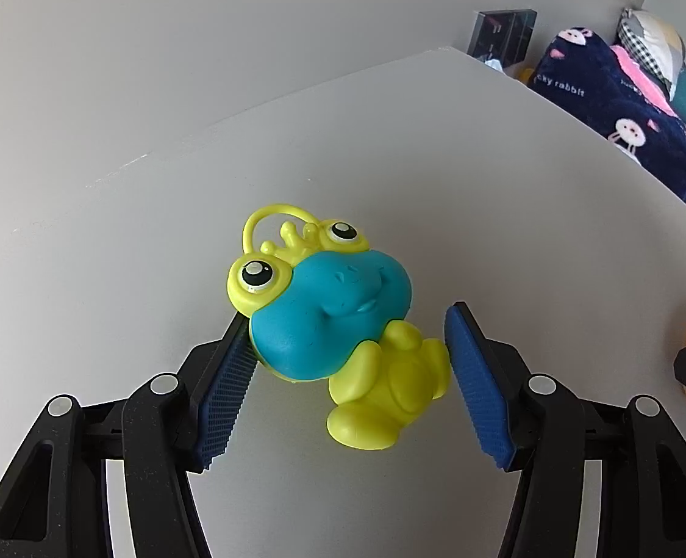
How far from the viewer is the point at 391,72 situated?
10.53 inches

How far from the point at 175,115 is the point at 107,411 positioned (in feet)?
0.559

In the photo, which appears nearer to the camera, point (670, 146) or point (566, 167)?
point (566, 167)

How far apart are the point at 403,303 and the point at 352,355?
0.023 meters

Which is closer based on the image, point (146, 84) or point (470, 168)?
point (146, 84)

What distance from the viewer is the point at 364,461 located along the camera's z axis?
0.120 meters

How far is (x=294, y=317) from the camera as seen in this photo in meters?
0.095

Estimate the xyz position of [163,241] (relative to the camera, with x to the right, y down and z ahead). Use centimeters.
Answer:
(-8.3, -1.5, 15.9)

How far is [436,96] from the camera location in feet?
0.832

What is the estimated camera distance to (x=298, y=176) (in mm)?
190

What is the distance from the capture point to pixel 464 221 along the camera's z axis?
0.185 metres

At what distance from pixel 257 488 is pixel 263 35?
0.226 m

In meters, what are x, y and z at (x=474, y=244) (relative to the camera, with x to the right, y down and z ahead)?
(0.065, -0.016, 0.177)

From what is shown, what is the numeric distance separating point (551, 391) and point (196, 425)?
0.076 meters

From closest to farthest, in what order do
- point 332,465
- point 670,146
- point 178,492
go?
point 178,492 < point 332,465 < point 670,146

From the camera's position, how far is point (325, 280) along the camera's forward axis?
0.331 feet

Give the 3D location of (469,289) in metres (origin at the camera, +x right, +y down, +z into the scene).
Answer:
(0.057, 0.005, 0.163)

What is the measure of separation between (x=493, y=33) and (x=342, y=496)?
46.0 cm

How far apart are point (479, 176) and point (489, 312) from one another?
9.2 cm

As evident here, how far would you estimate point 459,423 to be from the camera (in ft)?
0.425

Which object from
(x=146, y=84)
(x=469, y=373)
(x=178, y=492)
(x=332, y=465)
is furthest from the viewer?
(x=146, y=84)

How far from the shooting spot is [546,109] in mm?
270

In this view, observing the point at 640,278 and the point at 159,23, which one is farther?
the point at 640,278
